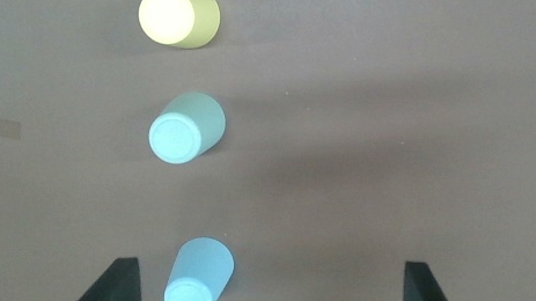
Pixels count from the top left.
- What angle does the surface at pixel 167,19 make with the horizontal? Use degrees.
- 2°
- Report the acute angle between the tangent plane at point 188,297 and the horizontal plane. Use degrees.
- 1°
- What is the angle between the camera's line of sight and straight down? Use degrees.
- 18°
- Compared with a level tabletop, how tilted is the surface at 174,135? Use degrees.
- 7°
